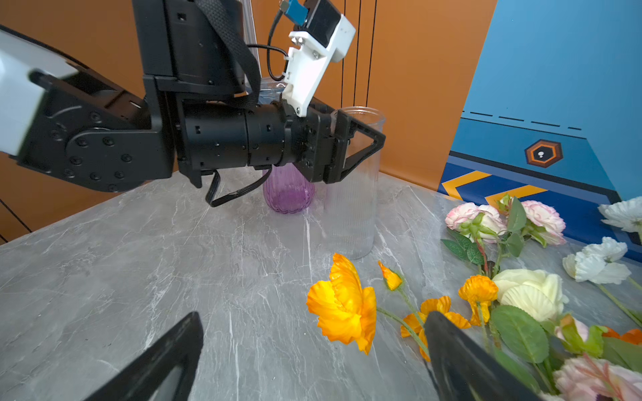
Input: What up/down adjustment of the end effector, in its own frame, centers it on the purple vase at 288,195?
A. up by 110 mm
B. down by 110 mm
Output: B.
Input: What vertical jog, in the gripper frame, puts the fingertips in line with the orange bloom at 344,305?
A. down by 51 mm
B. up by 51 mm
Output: A.
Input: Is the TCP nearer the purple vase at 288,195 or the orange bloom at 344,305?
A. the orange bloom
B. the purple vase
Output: A.
